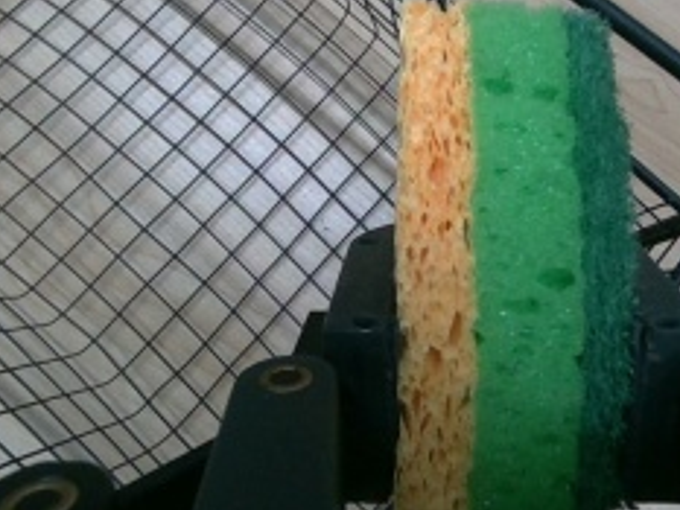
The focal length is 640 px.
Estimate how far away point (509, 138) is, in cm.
7.7
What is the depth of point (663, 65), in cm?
10.4
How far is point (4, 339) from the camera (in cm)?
19.9
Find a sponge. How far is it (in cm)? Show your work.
Position in the image: (512, 208)
Endpoints: (397, 292), (630, 294)
Span in the image = √((630 - 397)² + (294 - 292)²) = 233 px
Physical span ≈ 2.8 cm
Distance = focal length · physical span / span in the image = 640 · 2.8 / 233 = 7.7 cm
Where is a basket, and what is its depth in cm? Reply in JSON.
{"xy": [109, 164], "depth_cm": 21.2}
